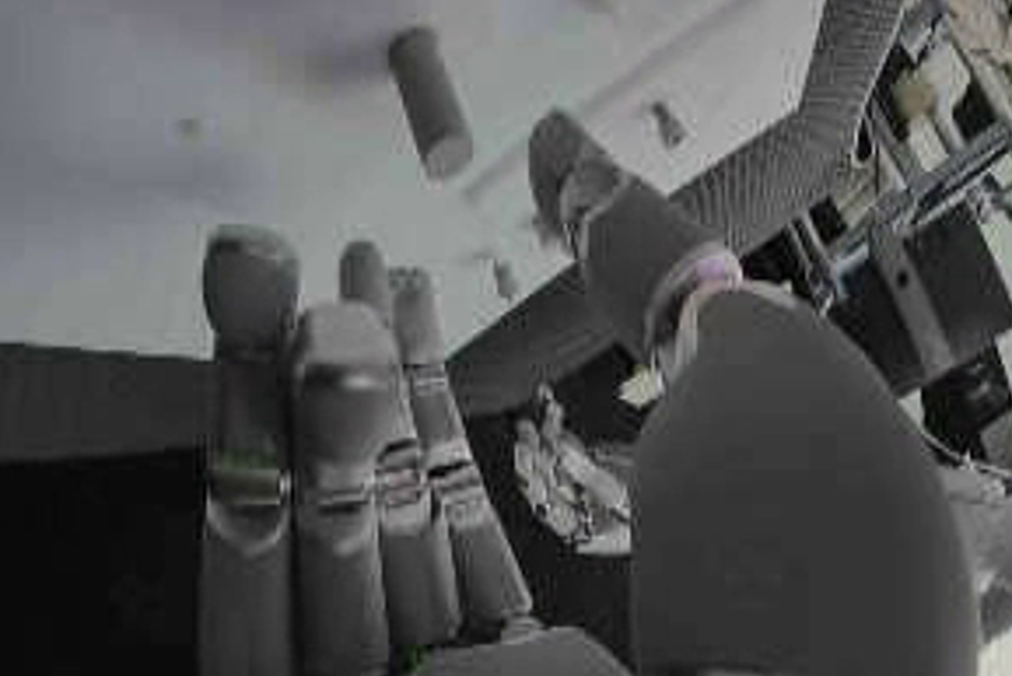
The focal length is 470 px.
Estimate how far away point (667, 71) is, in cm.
22.0
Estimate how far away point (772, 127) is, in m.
0.355
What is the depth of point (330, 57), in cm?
12.9
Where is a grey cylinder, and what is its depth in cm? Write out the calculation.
Location: (425, 85)
Endpoints: (408, 34), (454, 174)
Span in pixels = sqrt((454 - 408)^2 + (174 - 34)^2) = 147 px
Actual span ≈ 4.1 cm
Distance from the camera = focal length * actual span / span in pixels = 470 * 4.1 / 147 = 13.1 cm
